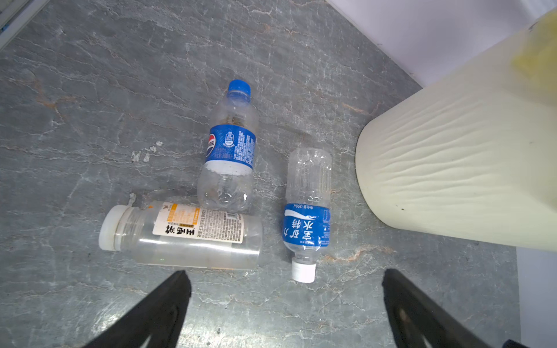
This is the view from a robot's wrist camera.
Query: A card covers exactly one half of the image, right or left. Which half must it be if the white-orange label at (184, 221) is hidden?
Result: left
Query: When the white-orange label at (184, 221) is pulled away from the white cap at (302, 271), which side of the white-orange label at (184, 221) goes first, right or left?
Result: left
